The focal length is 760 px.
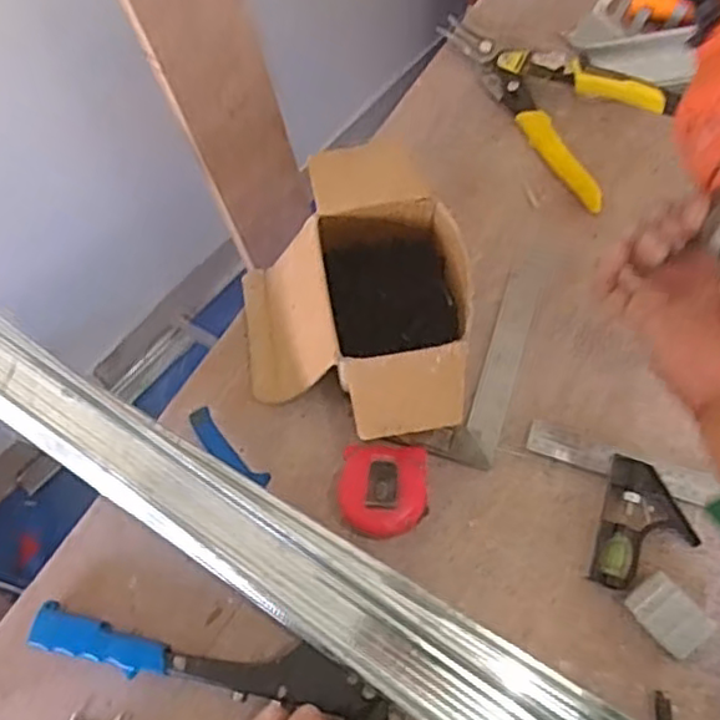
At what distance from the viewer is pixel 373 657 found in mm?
481

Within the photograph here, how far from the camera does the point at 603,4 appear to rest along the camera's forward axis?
71.2cm

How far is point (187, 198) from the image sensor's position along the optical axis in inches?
42.14

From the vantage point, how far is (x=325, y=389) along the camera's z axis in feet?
1.942

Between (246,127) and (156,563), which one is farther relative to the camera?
(246,127)

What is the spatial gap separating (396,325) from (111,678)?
0.316 m

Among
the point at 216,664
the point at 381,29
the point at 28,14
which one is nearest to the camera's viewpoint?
the point at 216,664

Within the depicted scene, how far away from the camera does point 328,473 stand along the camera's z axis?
571 mm

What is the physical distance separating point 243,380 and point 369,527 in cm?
15.8

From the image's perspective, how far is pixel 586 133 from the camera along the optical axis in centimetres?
67.5

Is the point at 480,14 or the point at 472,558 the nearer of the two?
the point at 472,558

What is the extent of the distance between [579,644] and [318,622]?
0.184 meters

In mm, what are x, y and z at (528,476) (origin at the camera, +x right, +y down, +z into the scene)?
(125, 86, 566)

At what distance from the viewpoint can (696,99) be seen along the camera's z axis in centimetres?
43.0

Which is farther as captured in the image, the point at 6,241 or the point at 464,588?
the point at 6,241

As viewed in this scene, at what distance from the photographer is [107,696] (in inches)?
20.22

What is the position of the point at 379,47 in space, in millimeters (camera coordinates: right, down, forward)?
(28, -456, 1115)

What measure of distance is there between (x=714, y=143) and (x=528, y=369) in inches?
8.83

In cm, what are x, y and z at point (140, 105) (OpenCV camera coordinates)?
(-27.4, -31.8, 95.1)

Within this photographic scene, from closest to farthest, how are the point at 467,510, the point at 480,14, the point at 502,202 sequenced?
the point at 467,510 → the point at 502,202 → the point at 480,14

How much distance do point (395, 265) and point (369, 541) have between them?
209mm

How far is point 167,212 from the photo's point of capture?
1.064 meters

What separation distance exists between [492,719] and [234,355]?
0.314 metres
